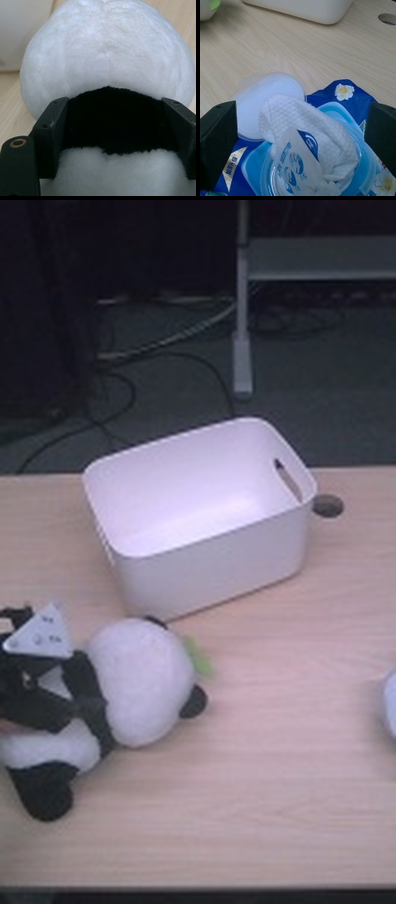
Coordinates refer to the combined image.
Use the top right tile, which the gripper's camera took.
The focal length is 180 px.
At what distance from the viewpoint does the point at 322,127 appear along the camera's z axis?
0.146 meters

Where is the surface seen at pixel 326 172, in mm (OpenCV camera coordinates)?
(23, 60, 145)

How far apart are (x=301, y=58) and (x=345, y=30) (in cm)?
12.3

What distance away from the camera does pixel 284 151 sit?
12.6cm

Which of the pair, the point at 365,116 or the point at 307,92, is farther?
the point at 307,92

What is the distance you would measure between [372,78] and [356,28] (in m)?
0.137

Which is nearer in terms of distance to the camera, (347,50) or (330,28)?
(347,50)

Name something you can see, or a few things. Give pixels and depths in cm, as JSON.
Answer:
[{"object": "wipe", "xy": [307, 126], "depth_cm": 15.1}]

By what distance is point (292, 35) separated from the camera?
0.336 meters

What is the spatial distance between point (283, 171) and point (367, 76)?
0.684ft

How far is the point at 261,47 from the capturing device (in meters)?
0.308

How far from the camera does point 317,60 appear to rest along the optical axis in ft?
0.975

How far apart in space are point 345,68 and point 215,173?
256 millimetres

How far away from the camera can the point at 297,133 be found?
116 millimetres

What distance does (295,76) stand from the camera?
0.271 meters

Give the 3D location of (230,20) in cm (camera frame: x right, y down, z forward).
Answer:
(-14.0, -16.3, 35.8)

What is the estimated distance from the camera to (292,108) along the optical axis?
152mm

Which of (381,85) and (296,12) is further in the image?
(296,12)
